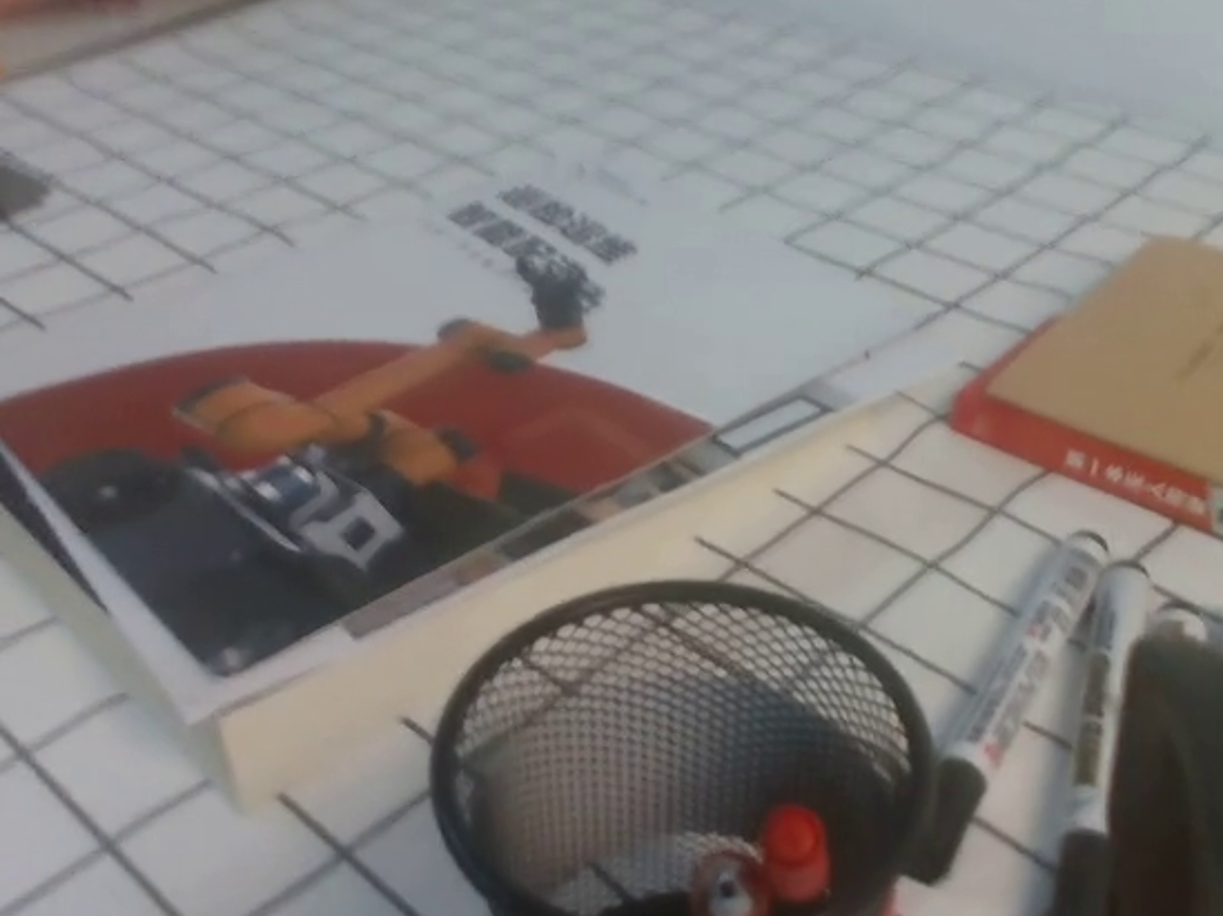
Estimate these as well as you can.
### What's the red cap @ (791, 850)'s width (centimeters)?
1.3 centimeters

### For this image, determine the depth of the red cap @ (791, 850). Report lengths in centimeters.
25.6 centimeters

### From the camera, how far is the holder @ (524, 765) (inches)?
10.7 inches

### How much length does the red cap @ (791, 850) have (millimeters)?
18 millimeters

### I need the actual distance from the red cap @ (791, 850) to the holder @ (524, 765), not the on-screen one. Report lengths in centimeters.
5.6 centimeters

